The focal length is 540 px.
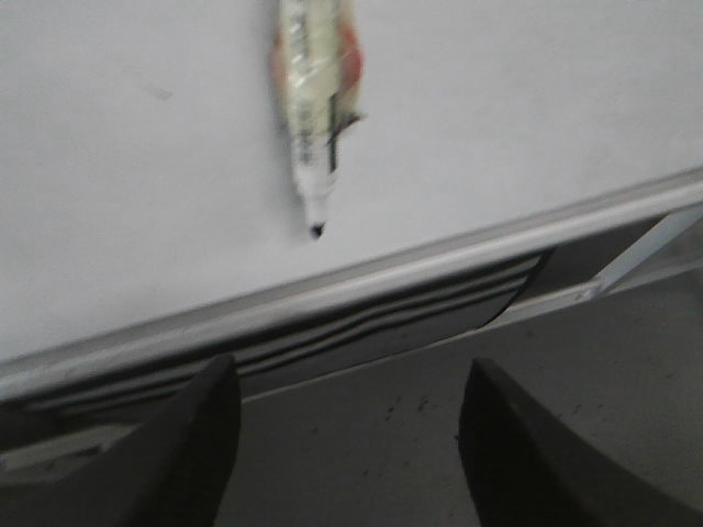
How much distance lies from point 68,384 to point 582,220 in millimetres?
234

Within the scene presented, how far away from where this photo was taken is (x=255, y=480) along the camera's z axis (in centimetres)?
95.8

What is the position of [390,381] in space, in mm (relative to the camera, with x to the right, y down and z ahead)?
(72, 262, 1016)

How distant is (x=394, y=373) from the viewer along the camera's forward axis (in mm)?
1021

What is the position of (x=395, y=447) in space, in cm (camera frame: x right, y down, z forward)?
(7.8, 36.8, 97.2)

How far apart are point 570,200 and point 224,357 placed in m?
0.181

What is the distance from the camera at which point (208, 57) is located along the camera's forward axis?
6.84 inches

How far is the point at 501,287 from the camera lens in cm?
42.8

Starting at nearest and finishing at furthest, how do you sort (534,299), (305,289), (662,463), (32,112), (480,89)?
1. (32,112)
2. (480,89)
3. (305,289)
4. (534,299)
5. (662,463)

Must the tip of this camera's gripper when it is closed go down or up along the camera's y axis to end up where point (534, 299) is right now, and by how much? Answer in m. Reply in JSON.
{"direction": "down", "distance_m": 0.031}

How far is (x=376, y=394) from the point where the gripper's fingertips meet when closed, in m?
0.928

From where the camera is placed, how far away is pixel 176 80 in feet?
0.576

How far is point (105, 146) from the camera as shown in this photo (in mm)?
182

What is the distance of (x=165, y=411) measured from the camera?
88 mm

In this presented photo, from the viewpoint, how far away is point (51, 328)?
21.5 cm

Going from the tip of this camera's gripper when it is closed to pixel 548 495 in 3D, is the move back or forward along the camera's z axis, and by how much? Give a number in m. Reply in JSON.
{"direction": "back", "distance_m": 0.043}

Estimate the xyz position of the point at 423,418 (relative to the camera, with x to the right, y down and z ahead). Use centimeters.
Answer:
(12.9, 32.2, 98.9)

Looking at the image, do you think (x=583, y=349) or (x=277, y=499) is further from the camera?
(x=583, y=349)

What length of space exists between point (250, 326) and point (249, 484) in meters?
0.830

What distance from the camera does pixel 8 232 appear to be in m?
0.190

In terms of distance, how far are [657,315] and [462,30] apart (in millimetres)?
1040

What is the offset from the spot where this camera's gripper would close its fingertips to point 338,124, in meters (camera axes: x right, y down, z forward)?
(-0.004, -0.074, 0.071)

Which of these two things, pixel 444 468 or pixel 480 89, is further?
pixel 444 468

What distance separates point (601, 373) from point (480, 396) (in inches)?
40.42

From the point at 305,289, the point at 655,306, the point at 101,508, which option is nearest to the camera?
the point at 101,508

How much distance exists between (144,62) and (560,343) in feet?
3.304
